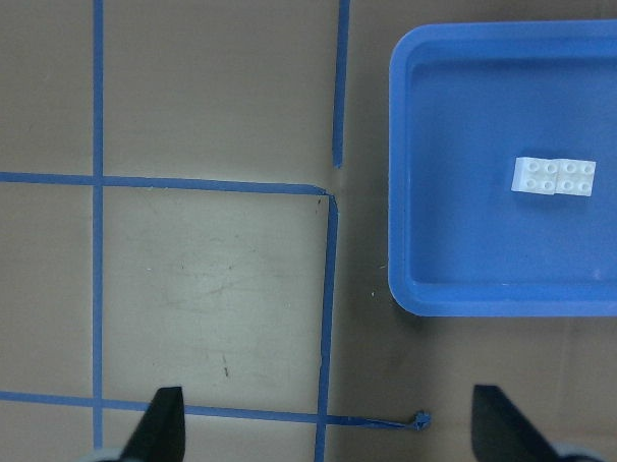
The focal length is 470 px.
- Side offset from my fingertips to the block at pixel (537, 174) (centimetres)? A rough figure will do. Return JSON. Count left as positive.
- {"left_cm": -21}
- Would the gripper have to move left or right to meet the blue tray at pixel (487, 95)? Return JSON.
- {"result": "right"}
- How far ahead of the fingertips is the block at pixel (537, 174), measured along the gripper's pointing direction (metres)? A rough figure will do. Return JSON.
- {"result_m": 0.29}
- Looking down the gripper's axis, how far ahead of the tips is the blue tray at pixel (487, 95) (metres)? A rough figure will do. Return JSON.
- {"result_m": 0.31}
